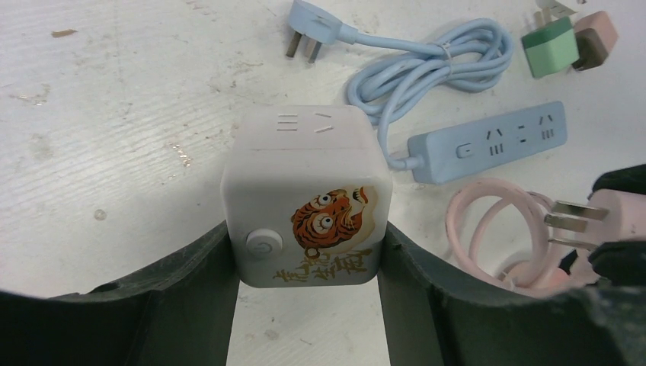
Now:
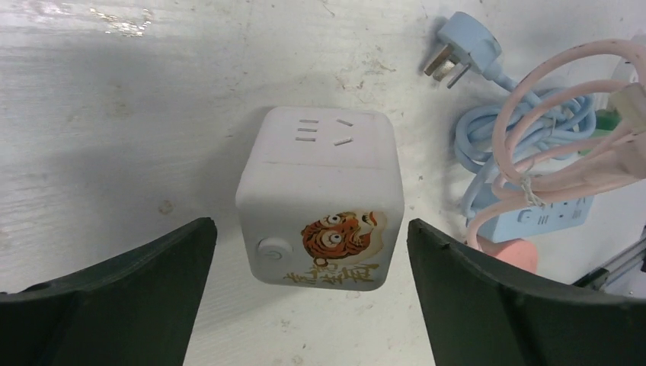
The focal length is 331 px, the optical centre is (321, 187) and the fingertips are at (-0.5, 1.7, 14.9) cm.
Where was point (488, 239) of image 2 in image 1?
[429, 182]
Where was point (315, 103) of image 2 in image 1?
[198, 109]
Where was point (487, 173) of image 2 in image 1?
[385, 120]
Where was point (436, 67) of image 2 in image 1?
[296, 50]
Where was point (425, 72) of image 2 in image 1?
[290, 56]
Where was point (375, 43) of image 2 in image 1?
[234, 50]
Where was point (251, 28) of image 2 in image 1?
[123, 72]
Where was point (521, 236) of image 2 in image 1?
[474, 172]
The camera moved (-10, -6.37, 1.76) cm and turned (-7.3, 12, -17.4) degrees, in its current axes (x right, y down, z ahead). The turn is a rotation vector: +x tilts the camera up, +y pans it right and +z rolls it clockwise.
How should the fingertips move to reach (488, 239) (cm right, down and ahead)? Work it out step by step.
Same point in image 1: (429, 182)
Lens distortion: small
Corrected for the turn = (429, 182) rotated by (7.3, -12, 17.4) degrees = (360, 162)
Disparity in x = 360 - 488 = -128 px
Pixels from centre = 360 - 321 = 39 px
Depth = (focal length × move right - pixels from centre × move ahead) / disparity = (331 × (-10) - 39 × 1.76) / (-128) = (-3310 - 68.64) / (-128) = -3378.64 / (-128) = 26.4 cm
Right of the camera ≈ 13.5 cm
Down from the camera ≈ 4.2 cm
Offset = (right, down, depth) - fingertips = (13.5, 4.2, 26.4) - (-0.5, 1.7, 14.9) = (14.0, 2.5, 11.5) cm
Between the fingers? no
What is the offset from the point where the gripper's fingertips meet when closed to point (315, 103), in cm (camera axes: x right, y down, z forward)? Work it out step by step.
Same point in image 1: (198, 109)
Lens distortion: small
Corrected for the turn = (198, 109) rotated by (7.3, -12, 17.4) degrees = (146, 2)
Disparity in x = 146 - 315 = -169 px
Pixels from centre = 146 - 321 = -175 px
Depth = (focal length × move right - pixels from centre × move ahead) / disparity = (331 × (-10) - (-175) × 1.76) / (-169) = (-3310 - (-308)) / (-169) = -3002 / (-169) = 17.8 cm
Right of the camera = (x - centre x) × depth / focal length = (315 - 321) × 17.8 / 331 = -0.3 cm
Down from the camera = (y - centre y) × depth / focal length = (103 - 187) × 17.8 / 331 = -4.5 cm
Offset = (right, down, depth) - fingertips = (-0.3, -4.5, 17.8) - (-0.5, 1.7, 14.9) = (0.2, -6.2, 2.9) cm
Between the fingers? no
